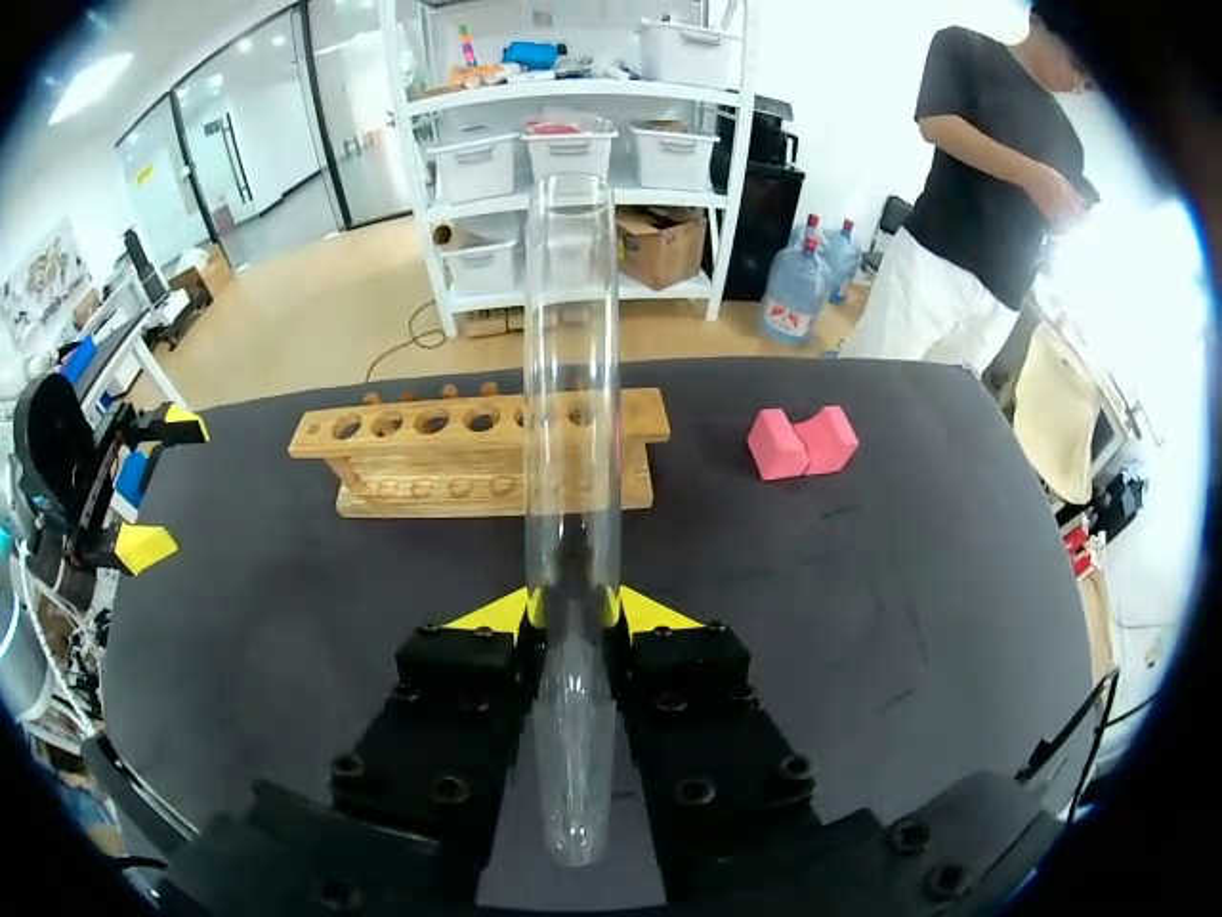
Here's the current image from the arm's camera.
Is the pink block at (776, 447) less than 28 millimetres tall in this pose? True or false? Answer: false
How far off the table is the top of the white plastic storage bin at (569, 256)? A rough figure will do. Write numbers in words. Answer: two hundred seven millimetres
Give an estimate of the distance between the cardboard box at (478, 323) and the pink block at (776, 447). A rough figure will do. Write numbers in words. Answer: one thousand five hundred eighty-nine millimetres
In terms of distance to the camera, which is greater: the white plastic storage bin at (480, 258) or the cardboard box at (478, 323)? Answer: the cardboard box
